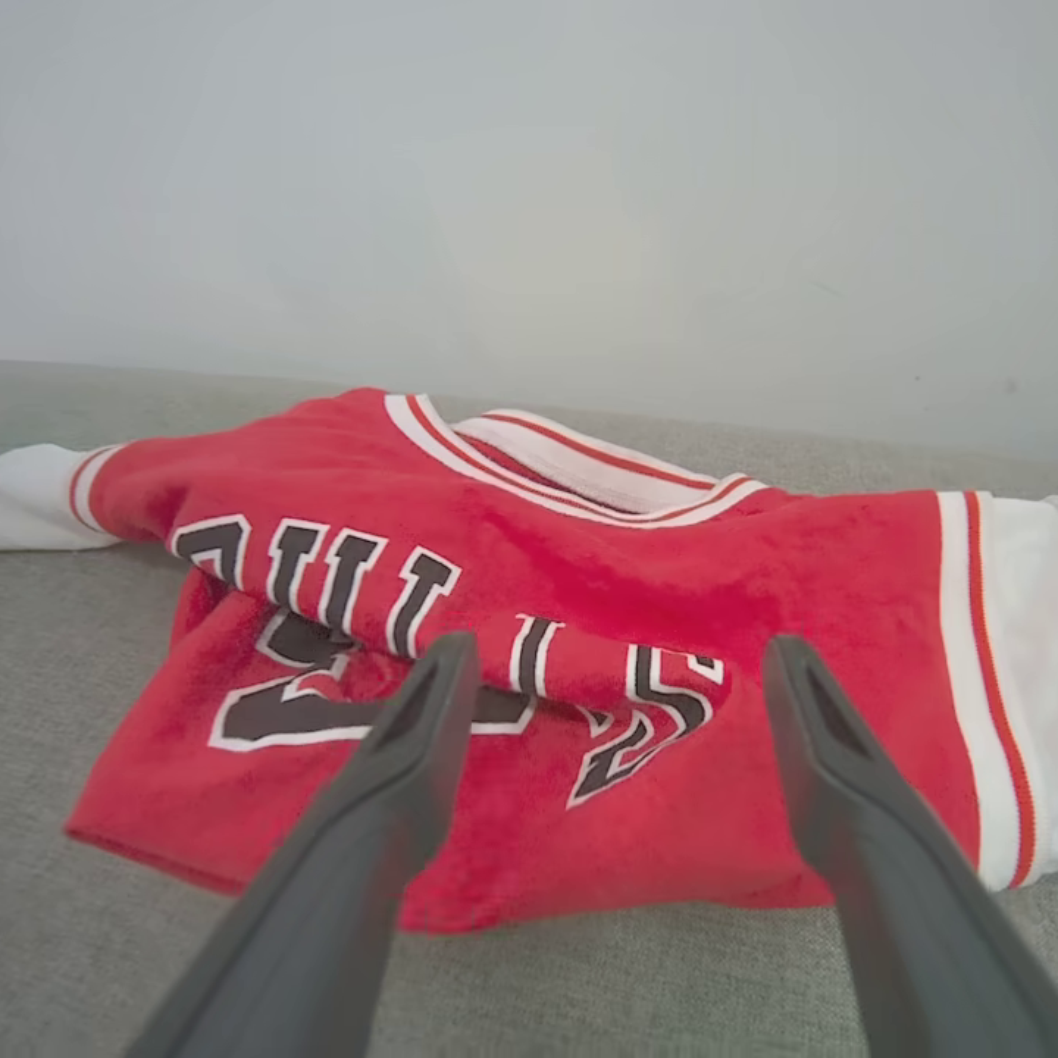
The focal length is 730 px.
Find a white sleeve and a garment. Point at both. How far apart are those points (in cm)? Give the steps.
White sleeve: at (15, 509), depth ≈ 26.6 cm
Garment: at (381, 526), depth ≈ 19.6 cm
Offset across the image ≈ 15.8 cm
Depth offset = 26.6 − 19.6 = 7.0 cm
Straight-line distance = √(offset across the image² + depth offset²) = √(15.8² + 7.0²) = 17.3 cm
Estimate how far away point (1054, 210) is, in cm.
44.6
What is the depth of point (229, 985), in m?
0.057
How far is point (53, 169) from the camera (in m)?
0.559
